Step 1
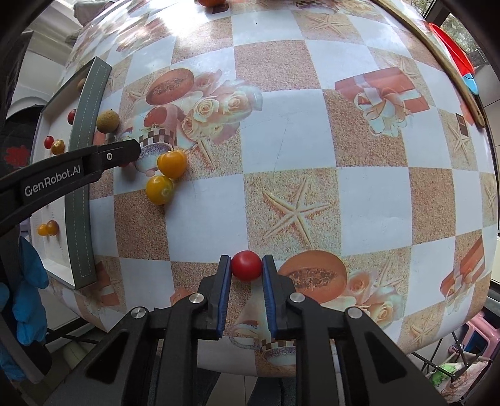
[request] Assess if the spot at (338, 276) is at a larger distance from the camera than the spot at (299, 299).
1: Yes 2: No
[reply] 1
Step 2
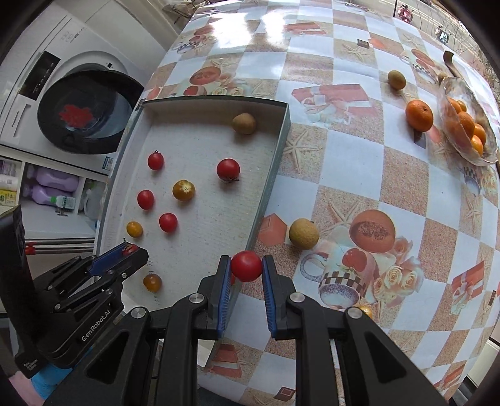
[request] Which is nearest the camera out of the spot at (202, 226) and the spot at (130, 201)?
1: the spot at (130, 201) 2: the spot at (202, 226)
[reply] 2
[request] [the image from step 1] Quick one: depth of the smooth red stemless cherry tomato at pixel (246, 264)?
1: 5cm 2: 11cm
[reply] 2
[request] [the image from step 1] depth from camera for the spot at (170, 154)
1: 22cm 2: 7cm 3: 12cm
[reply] 3
